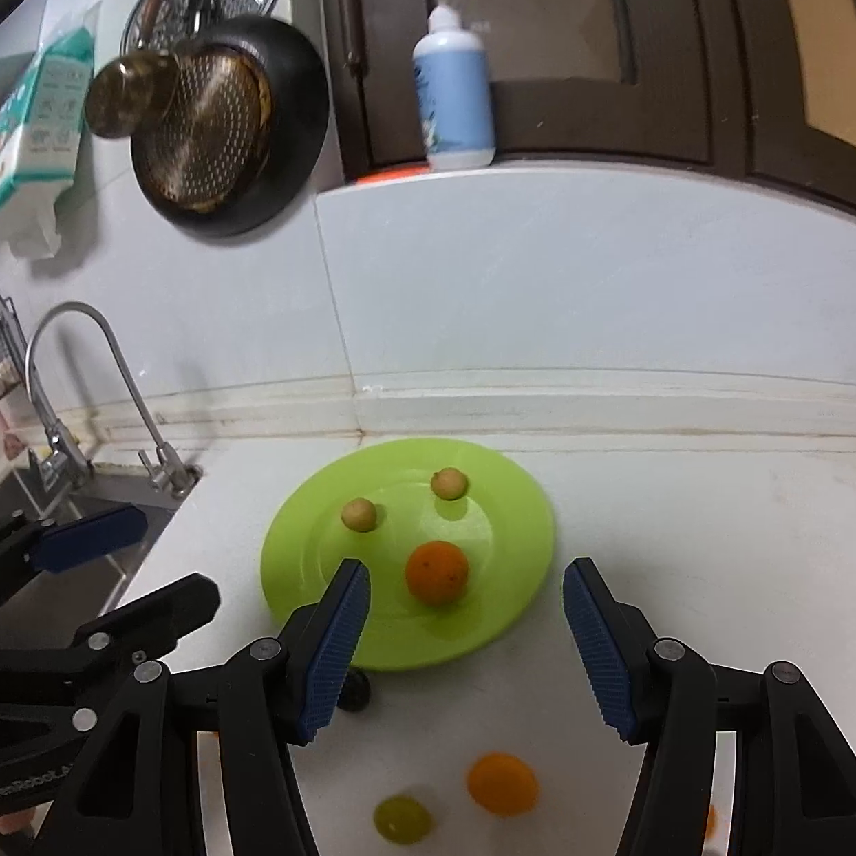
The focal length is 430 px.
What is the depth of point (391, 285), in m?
0.351
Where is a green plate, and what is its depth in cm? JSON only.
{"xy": [500, 524], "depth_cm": 30.9}
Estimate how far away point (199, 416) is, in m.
0.454
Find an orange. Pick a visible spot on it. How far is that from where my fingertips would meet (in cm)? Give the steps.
Where the fingertips would meet: pixel (469, 569), depth ≈ 12.9 cm
Orange: pixel (435, 570), depth ≈ 25.0 cm
Forward = object depth - fingertip depth = 25.0 - 12.9 = 12.1 cm
Right of the fingertips ≈ -2.0 cm
Down from the fingertips ≈ 3.5 cm
Straight-line distance = √(forward² + right² + down²) = √(12.1² + (-2.0)² + 3.5²) = 12.8 cm
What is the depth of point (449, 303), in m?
0.356
